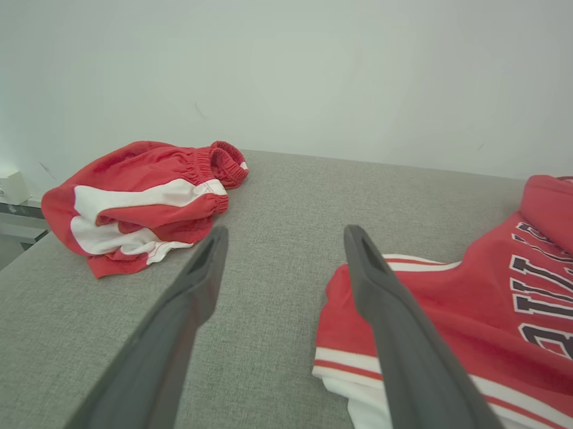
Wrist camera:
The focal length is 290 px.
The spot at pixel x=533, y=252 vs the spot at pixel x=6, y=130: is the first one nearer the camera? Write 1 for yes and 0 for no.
1
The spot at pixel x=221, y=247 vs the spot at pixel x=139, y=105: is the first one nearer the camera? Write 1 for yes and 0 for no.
1
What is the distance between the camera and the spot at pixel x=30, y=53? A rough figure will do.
60 centimetres
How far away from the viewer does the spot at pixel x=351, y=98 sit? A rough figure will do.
56 centimetres
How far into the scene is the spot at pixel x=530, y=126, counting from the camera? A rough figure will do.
54 centimetres
